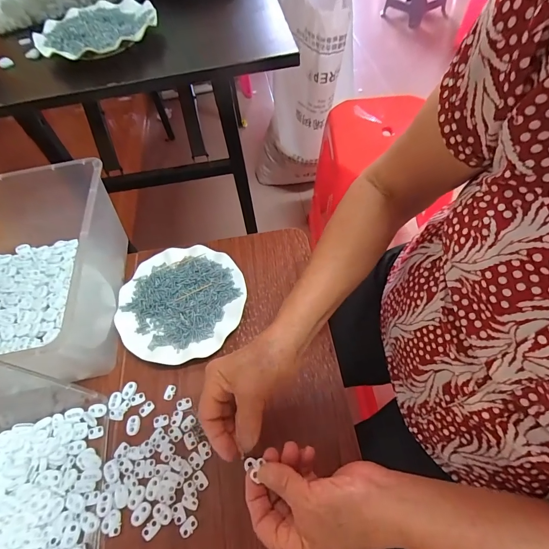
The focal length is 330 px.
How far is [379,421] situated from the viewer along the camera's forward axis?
0.432 metres

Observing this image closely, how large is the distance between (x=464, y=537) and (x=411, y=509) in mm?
34

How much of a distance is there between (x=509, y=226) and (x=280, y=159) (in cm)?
108.2

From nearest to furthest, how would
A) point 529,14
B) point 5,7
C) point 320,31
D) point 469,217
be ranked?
point 529,14
point 469,217
point 5,7
point 320,31

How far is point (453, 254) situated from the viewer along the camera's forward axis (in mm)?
261

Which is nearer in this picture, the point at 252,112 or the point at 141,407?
the point at 141,407

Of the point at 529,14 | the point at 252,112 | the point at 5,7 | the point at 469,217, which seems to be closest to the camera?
the point at 529,14

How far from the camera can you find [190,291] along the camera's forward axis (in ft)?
1.586

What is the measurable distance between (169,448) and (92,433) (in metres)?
0.097

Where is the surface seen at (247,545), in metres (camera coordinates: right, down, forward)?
(-0.028, 0.276, 0.332)

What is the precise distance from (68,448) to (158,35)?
596 mm

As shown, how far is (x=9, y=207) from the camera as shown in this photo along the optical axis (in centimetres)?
57.3

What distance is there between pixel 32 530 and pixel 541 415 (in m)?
0.476

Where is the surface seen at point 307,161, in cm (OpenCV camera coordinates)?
(11.6, -40.3, 116.9)

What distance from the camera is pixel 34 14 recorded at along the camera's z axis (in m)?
0.593

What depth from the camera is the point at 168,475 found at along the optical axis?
1.203 ft

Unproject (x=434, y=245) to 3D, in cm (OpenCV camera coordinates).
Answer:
(15.8, -2.8, 32.6)

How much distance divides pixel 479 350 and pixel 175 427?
0.336 metres

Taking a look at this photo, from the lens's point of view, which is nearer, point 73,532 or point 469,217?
point 469,217

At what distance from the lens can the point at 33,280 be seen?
1.723 ft

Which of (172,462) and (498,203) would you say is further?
(172,462)

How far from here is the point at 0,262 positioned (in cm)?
55.7

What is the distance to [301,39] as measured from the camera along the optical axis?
2.982 feet
